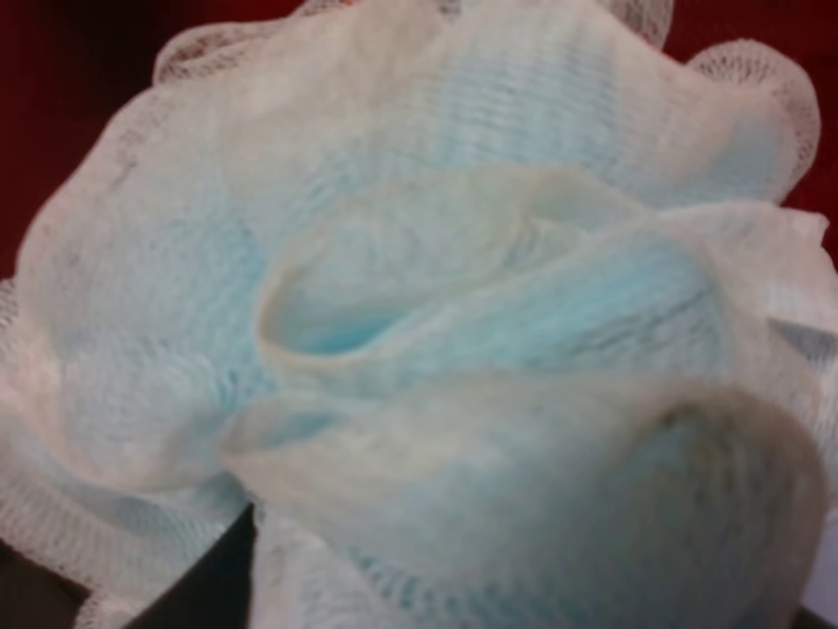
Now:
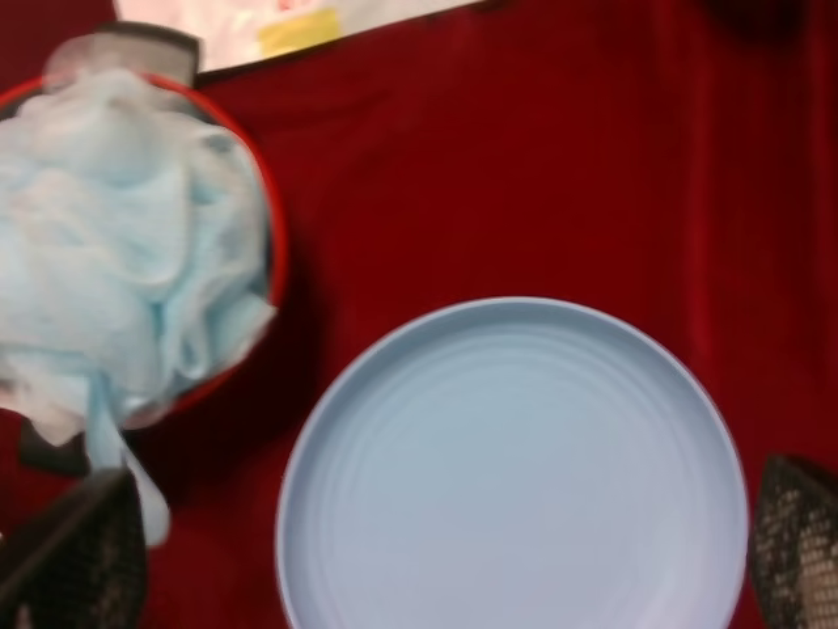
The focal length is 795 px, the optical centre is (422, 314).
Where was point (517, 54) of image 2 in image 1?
out of view
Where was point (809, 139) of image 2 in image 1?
out of view
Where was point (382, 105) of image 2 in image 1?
out of view
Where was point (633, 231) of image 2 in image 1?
out of view
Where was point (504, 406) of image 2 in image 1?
out of view
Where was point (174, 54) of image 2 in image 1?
out of view
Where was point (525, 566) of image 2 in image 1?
out of view
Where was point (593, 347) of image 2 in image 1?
out of view
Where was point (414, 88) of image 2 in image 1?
out of view
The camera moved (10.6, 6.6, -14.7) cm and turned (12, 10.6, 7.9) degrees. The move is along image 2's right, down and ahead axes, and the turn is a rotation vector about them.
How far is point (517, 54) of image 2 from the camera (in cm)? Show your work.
Same point in image 1: out of view, so can't triangulate
Depth ≈ 40.7 cm
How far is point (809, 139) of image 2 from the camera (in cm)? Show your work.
Same point in image 1: out of view, so can't triangulate
Depth ≈ 42.1 cm
